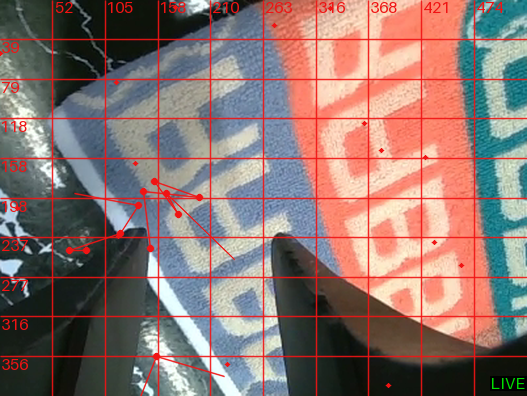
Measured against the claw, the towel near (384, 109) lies right.
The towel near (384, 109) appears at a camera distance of 18 centimetres.
